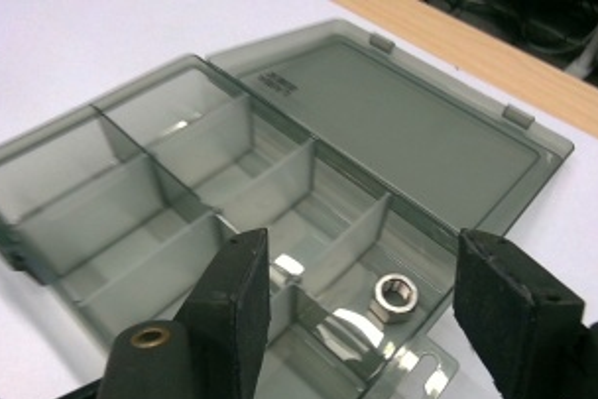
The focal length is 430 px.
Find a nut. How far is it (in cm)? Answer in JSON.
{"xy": [394, 303], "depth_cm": 20.6}
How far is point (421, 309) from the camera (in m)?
0.21
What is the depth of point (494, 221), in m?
0.24
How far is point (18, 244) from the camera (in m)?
0.17
